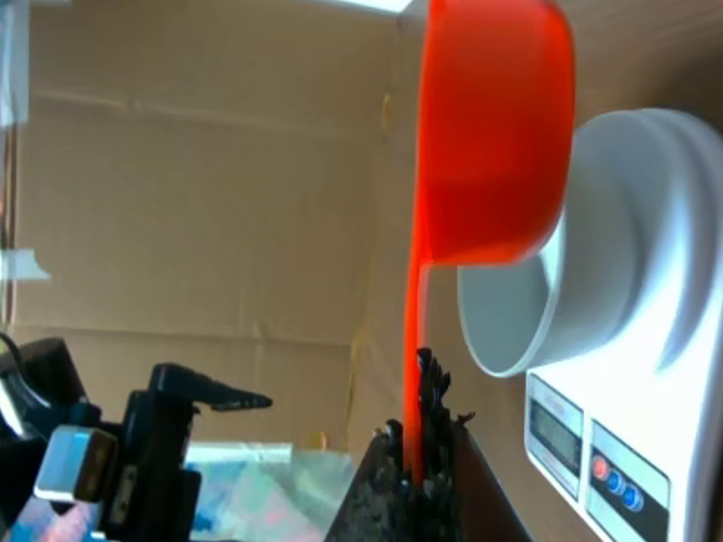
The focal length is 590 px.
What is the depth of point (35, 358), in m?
0.432
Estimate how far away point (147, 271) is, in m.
1.017
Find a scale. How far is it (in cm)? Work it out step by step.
Pixel: (629, 403)
Edge pixels: (602, 539), (682, 114)
Apparent span = √((682 − 602)² + (539 − 114)²) = 432 px
Real span ≈ 21.5 cm
Distance = focal length × real span / apparent span = 590 × 21.5 / 432 = 29.4 cm
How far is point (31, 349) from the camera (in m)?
0.450
